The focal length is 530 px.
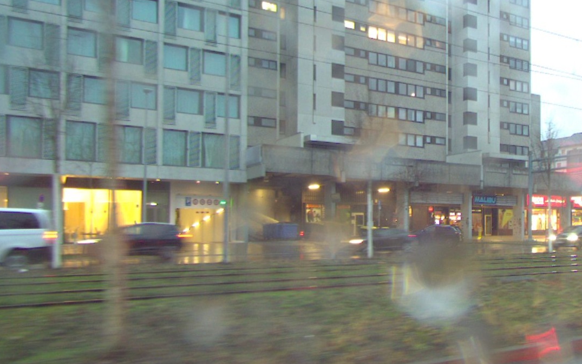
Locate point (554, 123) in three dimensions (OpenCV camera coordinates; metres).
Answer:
(12.12, -2.59, 23.51)

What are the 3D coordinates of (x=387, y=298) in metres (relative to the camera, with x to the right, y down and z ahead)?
(1.59, 1.83, 8.49)

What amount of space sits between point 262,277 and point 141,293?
9.77ft

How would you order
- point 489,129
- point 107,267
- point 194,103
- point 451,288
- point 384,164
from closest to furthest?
point 451,288
point 107,267
point 194,103
point 384,164
point 489,129

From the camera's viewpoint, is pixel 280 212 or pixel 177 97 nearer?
pixel 177 97

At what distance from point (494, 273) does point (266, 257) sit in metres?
8.10

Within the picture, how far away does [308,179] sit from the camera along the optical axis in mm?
45994

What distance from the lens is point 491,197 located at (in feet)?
164

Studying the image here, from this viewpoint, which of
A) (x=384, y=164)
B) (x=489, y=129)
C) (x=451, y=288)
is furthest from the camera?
(x=489, y=129)

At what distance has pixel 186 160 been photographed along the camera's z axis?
3772 centimetres

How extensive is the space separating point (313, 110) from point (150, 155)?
66.2ft

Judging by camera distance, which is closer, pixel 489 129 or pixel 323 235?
pixel 323 235

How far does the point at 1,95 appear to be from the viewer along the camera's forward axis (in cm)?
3348

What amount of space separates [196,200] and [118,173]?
20.9 feet

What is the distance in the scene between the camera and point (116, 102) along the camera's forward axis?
1424 inches

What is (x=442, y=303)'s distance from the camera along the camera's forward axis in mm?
8023

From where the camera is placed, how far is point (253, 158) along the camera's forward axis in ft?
123

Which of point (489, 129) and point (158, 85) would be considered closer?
point (158, 85)

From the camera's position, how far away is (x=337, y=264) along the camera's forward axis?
1448 centimetres

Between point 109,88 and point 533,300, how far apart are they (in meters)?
33.2

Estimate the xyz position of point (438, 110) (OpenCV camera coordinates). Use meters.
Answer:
(17.57, -8.15, 62.21)

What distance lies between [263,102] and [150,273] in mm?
41801

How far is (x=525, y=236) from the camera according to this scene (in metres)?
43.8
